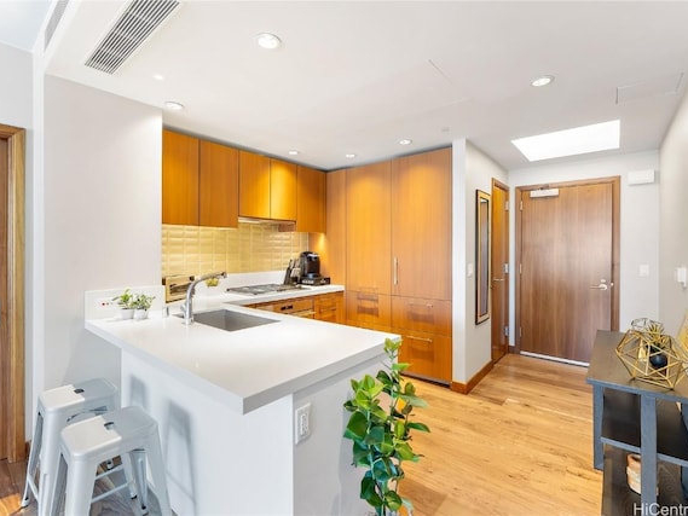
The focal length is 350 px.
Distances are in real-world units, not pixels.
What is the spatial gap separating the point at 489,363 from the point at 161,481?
333cm

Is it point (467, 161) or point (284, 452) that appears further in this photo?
point (467, 161)

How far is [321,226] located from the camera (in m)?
4.23

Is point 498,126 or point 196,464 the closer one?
point 196,464

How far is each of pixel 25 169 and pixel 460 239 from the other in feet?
10.4

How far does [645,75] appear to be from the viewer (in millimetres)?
1983

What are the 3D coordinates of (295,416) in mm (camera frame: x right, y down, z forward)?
(-166, 544, 1202)

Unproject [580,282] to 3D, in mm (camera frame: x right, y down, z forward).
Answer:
(2698, 274, 3966)

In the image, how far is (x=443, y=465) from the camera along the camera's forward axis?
2163 millimetres

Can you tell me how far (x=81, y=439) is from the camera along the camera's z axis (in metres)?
1.31

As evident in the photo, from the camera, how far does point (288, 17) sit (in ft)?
4.95

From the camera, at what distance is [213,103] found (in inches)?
94.8

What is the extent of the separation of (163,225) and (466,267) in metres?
2.71

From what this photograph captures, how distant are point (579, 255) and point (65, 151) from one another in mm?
4763

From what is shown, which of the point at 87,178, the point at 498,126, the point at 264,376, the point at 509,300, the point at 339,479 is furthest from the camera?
the point at 509,300

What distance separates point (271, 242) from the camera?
415cm

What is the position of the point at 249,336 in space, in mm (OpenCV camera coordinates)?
(-457, 381, 1700)

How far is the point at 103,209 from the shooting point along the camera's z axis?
221 centimetres

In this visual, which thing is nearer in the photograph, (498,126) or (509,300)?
(498,126)

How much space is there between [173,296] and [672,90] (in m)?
3.80

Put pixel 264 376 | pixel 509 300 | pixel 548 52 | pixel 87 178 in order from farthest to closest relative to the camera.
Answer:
pixel 509 300 > pixel 87 178 > pixel 548 52 > pixel 264 376

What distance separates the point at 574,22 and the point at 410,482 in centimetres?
246

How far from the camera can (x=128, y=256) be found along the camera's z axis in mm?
2320
